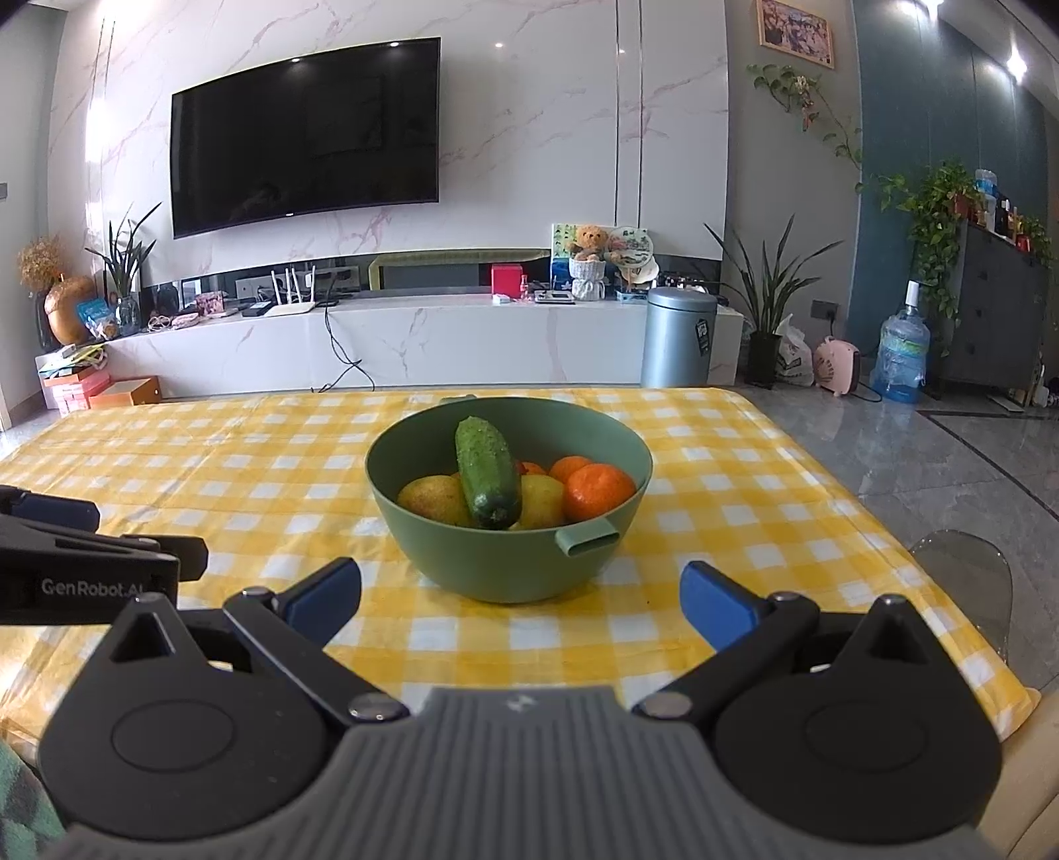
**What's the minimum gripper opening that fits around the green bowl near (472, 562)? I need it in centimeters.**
Best guess: 15.5 cm.

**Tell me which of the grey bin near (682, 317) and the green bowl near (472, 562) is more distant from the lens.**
I think the grey bin.

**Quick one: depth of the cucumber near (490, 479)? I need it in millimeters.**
The camera is 290 mm from the cucumber near (490, 479).

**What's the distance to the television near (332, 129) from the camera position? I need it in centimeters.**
The television near (332, 129) sits about 151.0 cm away.

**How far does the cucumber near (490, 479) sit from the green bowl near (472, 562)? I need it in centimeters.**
Looks like 5.0 cm.

